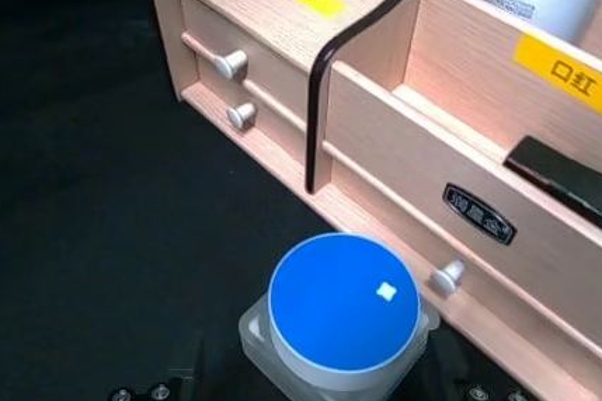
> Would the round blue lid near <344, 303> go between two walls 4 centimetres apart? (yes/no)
No.
